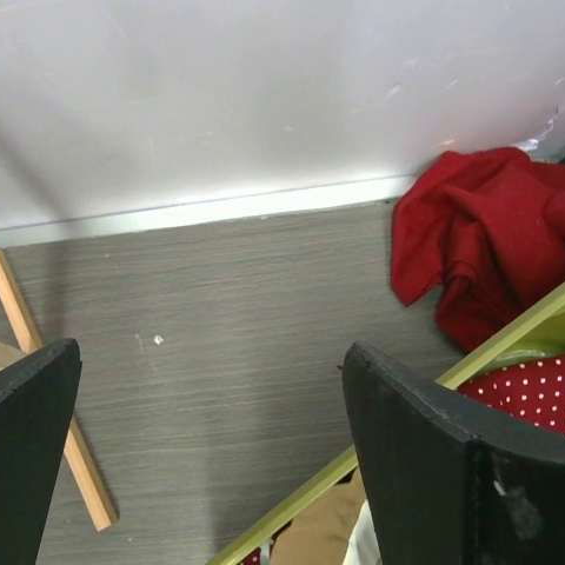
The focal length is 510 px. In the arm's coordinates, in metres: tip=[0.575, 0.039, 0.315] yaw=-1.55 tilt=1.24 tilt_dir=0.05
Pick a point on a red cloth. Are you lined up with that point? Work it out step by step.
Red cloth: at (509, 220)
Spot straight below the gripper: (244, 436)
Gap right in the picture ~ 0.210 m
Gap up in the picture ~ 0.152 m
Picture right, in the arm's axes = (cos(yaw), sin(yaw)) = (cos(-1.55), sin(-1.55)) = (0.021, -1.000)
Picture up, in the arm's axes = (-sin(yaw), cos(yaw)) = (1.000, 0.021)
Move = gap right * picture right + gap up * picture up = 0.210 * (0.021, -1.000) + 0.152 * (1.000, 0.021) = (0.156, -0.207) m
New position = tip + move = (0.575, 0.039) + (0.156, -0.207) = (0.731, -0.168) m
Distance to move = sqrt(0.156**2 + (-0.207)**2) = 0.259 m
Lined up (within 0.02 m)? 0.259 >= 0.02, so no
